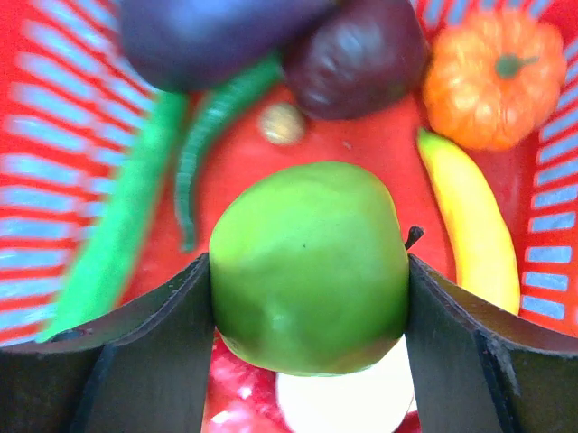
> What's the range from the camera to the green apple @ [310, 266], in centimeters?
about 11.1 cm
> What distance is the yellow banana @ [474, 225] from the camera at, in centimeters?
about 21.5 cm
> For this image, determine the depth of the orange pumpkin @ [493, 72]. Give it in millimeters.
about 203 mm
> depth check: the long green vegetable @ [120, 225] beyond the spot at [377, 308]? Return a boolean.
true
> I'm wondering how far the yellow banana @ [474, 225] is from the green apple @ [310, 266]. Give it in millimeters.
about 144 mm
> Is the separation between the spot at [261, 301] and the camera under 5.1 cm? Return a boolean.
false
